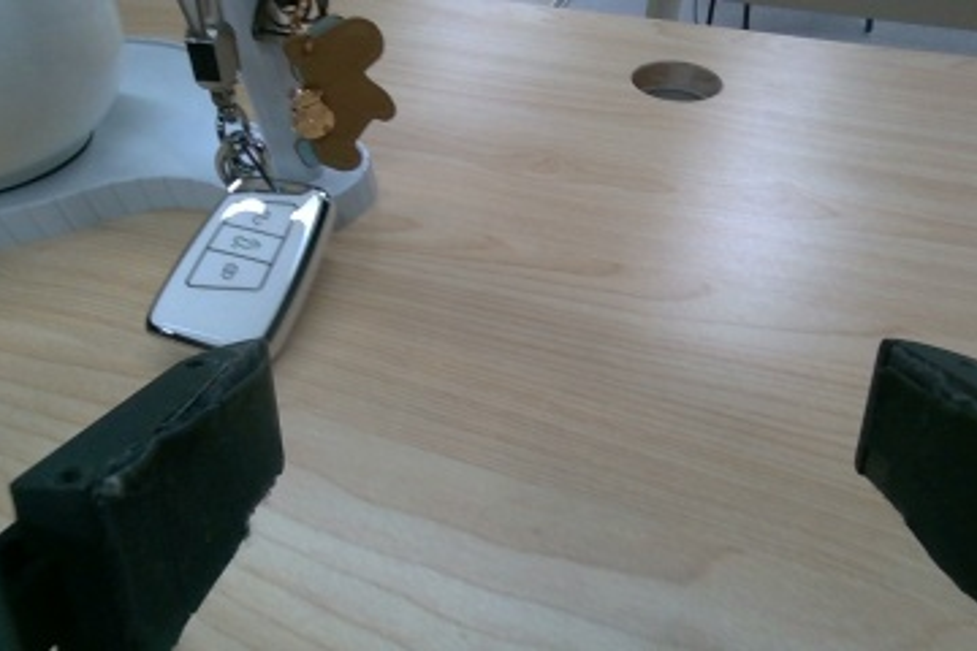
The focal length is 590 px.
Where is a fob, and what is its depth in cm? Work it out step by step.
Position in the image: (234, 291)
Endpoints: (194, 240), (306, 296)
Size in pixels = √((306 - 194)² + (296 - 240)²) = 125 px
Real size ≈ 3.9 cm
Distance = focal length × real size / size in pixels = 590 × 3.9 / 125 = 18.4 cm
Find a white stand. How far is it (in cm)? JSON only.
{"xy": [142, 169], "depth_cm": 24.2}
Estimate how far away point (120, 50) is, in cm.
24.0
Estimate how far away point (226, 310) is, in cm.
18.0
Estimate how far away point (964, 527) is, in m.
0.071
